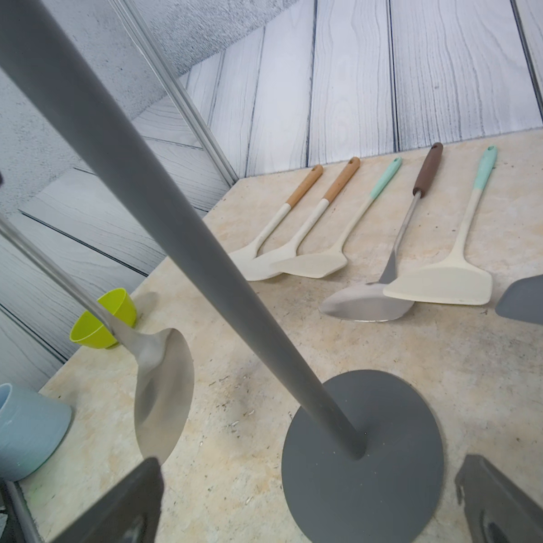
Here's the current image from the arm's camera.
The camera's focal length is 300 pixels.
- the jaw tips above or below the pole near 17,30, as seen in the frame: Below
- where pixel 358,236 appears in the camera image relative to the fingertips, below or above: Above
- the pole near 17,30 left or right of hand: Left
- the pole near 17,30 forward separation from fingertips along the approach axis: 35 millimeters
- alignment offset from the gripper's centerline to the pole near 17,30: 78 millimeters left, 108 millimeters up
